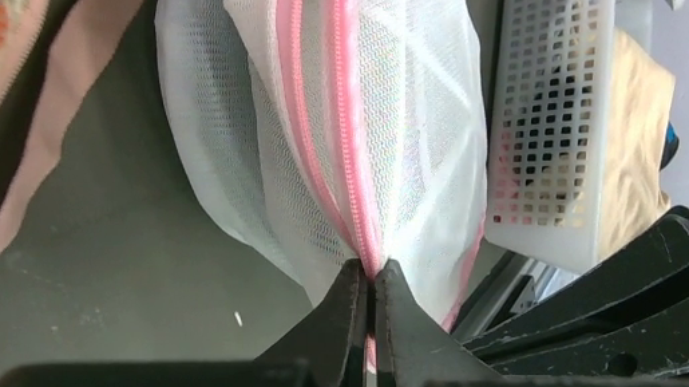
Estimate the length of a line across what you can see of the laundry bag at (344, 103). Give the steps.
Real span ≈ 11.1 cm
Opposite edges: (166, 103), (482, 103)
Span in the image = 482 - 166 = 316 px
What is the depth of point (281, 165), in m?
0.153
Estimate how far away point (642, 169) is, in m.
0.524
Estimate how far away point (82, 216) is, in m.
0.175
